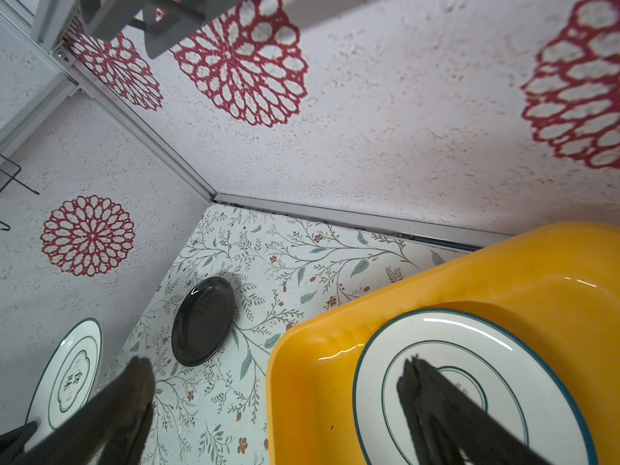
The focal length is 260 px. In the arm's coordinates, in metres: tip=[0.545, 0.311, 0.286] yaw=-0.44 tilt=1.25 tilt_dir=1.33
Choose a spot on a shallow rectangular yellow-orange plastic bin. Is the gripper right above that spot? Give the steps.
Shallow rectangular yellow-orange plastic bin: pixel (586, 322)
Spot straight below the gripper: (413, 435)
Offset right in the picture ≈ 0.172 m
Offset up in the picture ≈ 0.067 m
Picture right, in the arm's axes = (cos(yaw), sin(yaw)) = (cos(-0.44), sin(-0.44)) = (0.905, -0.426)
Picture up, in the arm's axes = (-sin(yaw), cos(yaw)) = (0.426, 0.905)
Move = offset right × picture right + offset up × picture up = 0.172 × (0.905, -0.426) + 0.067 × (0.426, 0.905) = (0.184, -0.013) m
Goal = tip + move = (0.545, 0.311) + (0.184, -0.013) = (0.729, 0.298) m
Distance to move = √(0.184² + (-0.013)²) = 0.184 m
Lined up (within 0.02 m)? 0.184 ≥ 0.02, so no
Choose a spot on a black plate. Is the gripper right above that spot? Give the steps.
Black plate: pixel (204, 318)
Spot straight below the gripper: (413, 435)
Offset right in the picture ≈ -0.309 m
Offset up in the picture ≈ 0.178 m
Picture right, in the arm's axes = (cos(yaw), sin(yaw)) = (cos(-0.44), sin(-0.44)) = (0.905, -0.426)
Picture up, in the arm's axes = (-sin(yaw), cos(yaw)) = (0.426, 0.905)
Move = offset right × picture right + offset up × picture up = -0.309 × (0.905, -0.426) + 0.178 × (0.426, 0.905) = (-0.204, 0.293) m
Goal = tip + move = (0.545, 0.311) + (-0.204, 0.293) = (0.341, 0.604) m
Distance to move = √((-0.204)² + 0.293²) = 0.357 m
Lined up (within 0.02 m)? 0.357 ≥ 0.02, so no
